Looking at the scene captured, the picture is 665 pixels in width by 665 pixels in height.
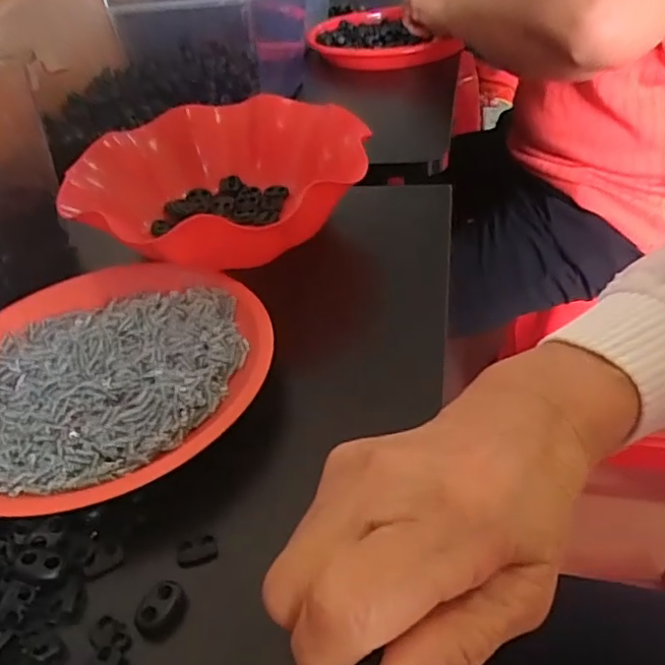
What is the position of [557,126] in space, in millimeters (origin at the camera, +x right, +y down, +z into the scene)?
(301, -275, 803)

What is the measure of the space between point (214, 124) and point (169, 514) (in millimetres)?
374

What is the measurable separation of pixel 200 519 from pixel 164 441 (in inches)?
1.74

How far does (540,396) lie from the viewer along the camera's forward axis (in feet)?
0.74

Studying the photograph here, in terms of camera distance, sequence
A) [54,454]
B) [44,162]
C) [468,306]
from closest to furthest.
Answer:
[54,454]
[44,162]
[468,306]

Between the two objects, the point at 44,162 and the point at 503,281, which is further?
the point at 503,281

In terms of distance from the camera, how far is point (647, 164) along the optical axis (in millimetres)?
733

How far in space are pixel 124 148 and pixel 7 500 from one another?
0.34 meters

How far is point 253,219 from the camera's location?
0.50 meters

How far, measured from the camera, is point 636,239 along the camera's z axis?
778mm

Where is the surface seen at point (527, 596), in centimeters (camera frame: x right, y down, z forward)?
(5.7, 7.7, 17.5)

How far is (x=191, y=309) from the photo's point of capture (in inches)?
15.02

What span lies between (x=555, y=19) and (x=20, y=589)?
1.968 feet

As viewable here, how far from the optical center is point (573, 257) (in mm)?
809

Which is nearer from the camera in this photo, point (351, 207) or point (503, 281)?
point (351, 207)

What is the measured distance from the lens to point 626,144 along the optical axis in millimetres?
736

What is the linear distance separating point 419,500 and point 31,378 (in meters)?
0.28

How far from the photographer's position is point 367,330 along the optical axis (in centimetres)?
51.7

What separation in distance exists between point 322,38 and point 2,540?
0.87m

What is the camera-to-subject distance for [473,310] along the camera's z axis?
902 mm

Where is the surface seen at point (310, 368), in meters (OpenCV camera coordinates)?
(-0.018, 0.030, 0.492)

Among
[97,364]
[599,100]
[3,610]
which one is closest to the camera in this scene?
[3,610]

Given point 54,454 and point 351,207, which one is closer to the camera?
point 54,454
